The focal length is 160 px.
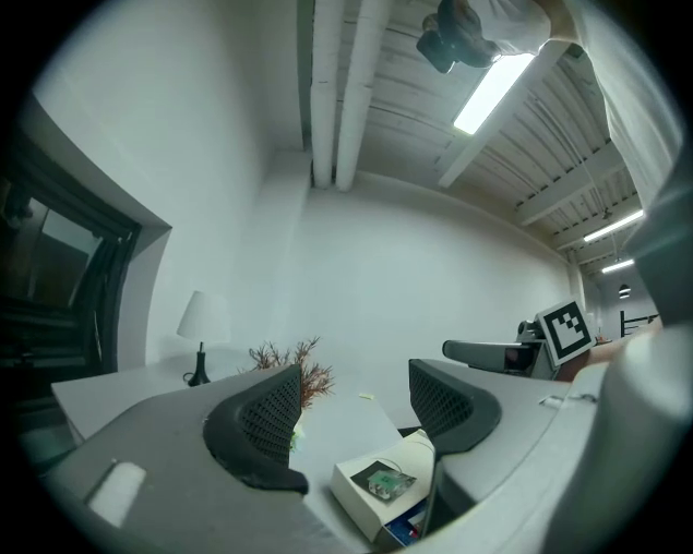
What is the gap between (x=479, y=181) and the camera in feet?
5.242

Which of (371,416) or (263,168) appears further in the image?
(263,168)

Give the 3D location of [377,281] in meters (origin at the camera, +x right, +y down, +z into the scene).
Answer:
(0.257, 0.042, 1.370)

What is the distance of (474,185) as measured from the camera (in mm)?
1677

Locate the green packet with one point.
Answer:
(385, 481)

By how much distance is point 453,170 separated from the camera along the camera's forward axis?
1336mm

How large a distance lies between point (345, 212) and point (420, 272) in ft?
2.920

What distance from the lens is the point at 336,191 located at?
150.8 cm

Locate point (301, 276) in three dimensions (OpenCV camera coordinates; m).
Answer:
(-0.364, -0.004, 1.311)

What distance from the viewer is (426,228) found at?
60.05 inches

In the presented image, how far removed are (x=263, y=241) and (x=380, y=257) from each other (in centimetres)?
96.2

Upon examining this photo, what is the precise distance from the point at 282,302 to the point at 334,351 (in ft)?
1.824

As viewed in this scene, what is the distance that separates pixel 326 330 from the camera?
4.103 ft

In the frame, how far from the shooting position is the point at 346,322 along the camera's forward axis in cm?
128.0

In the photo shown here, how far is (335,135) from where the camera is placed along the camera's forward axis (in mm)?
1138

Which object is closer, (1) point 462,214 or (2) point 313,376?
(2) point 313,376

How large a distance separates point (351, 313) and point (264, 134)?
5.496 ft

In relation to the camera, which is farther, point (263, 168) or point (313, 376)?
point (263, 168)
